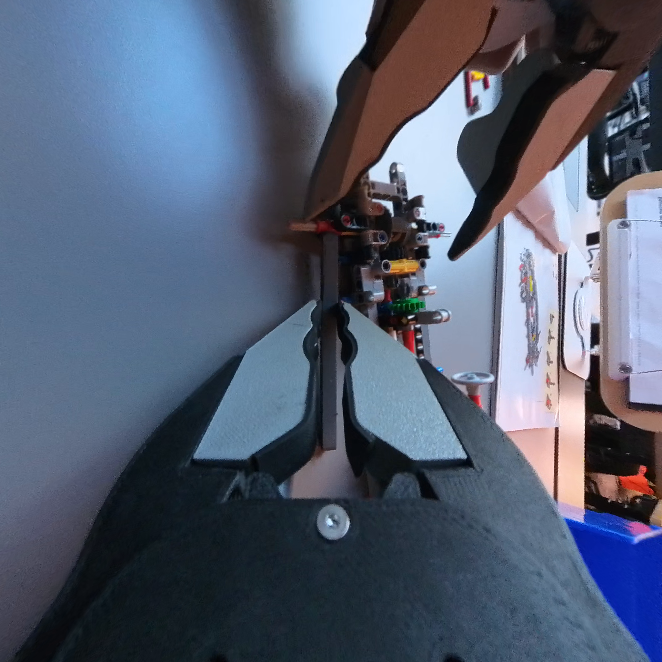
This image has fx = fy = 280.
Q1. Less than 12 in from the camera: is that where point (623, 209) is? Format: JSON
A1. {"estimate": false}

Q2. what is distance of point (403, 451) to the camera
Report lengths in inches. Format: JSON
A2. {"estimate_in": 2.6}

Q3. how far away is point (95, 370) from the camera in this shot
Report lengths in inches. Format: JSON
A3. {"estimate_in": 3.9}

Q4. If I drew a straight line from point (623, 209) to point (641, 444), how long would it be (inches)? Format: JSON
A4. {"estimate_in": 56.2}

